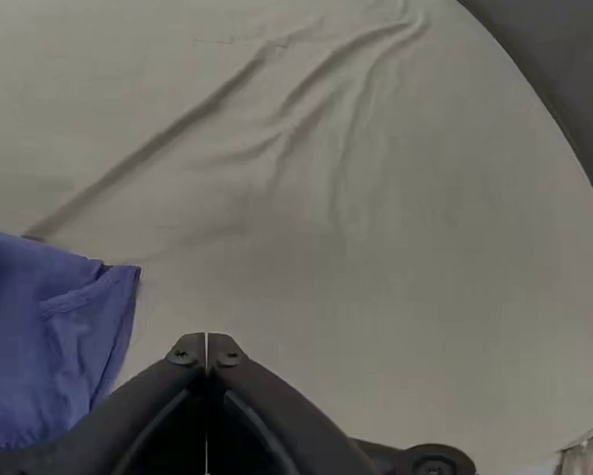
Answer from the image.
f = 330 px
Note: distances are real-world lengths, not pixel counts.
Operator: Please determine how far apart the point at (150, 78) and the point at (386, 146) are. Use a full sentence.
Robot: The segment joining the point at (150, 78) and the point at (386, 146) has a length of 338 mm.
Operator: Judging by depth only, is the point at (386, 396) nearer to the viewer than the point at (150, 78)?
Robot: Yes.
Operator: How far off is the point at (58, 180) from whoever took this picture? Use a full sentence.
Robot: Measured from the camera, the point at (58, 180) is 280 mm away.
